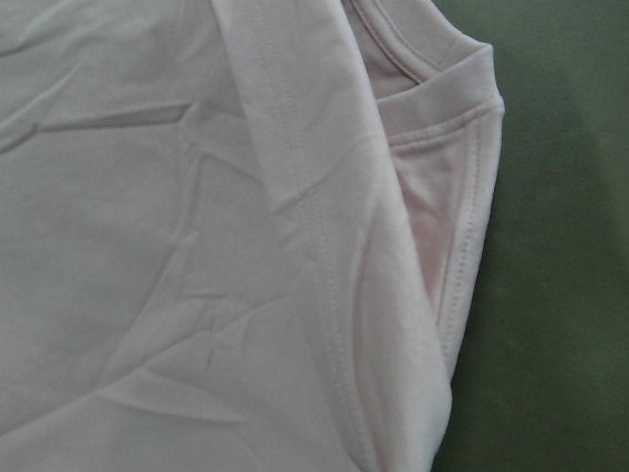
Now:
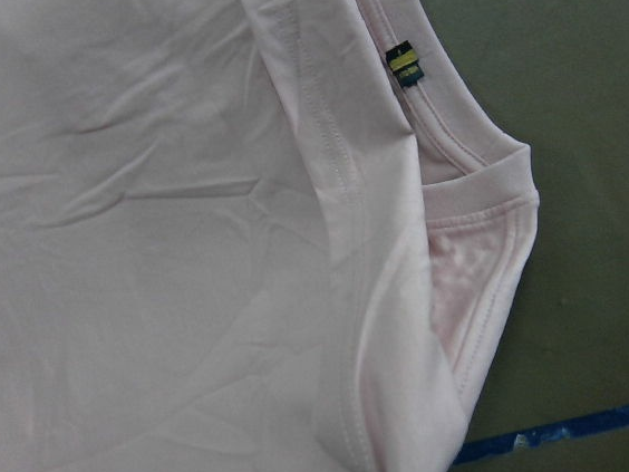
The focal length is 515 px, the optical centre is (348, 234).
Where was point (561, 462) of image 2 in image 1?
out of view
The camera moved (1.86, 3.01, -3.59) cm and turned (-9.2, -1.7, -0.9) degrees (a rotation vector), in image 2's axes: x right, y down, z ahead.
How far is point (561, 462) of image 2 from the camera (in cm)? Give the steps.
In image 1: out of view, so can't triangulate
Depth ≈ 24.5 cm
